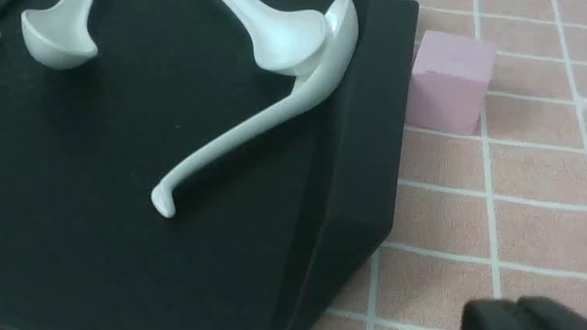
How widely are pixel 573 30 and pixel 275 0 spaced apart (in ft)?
0.55

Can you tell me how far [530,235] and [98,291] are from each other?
0.18 m

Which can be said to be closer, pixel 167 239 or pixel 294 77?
pixel 167 239

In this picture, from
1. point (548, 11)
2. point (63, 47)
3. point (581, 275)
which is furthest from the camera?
point (548, 11)

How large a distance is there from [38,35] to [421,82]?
0.18 m

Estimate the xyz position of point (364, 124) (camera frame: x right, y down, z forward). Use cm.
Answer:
(3.0, -1.7, 30.7)

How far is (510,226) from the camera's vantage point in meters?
0.31

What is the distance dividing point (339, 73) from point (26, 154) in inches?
5.95

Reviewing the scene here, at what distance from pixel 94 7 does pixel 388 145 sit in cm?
20.3

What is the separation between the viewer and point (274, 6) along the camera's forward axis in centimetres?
41.4

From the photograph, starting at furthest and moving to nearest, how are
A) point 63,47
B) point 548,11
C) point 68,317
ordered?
1. point 548,11
2. point 63,47
3. point 68,317

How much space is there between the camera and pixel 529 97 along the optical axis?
0.38 metres

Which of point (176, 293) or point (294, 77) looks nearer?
point (176, 293)

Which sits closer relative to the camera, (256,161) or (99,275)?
(99,275)

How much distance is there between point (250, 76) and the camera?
1.206 feet

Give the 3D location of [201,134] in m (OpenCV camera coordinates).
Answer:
(-0.043, -0.014, 0.333)

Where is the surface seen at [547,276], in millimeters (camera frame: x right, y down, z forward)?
(98, 44, 293)

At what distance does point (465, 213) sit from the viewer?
1.030 ft

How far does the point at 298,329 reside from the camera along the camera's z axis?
246 millimetres

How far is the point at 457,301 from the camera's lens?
27.8cm

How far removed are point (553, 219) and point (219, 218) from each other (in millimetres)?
140

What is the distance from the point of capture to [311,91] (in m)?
0.34

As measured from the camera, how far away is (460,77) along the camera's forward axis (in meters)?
0.33
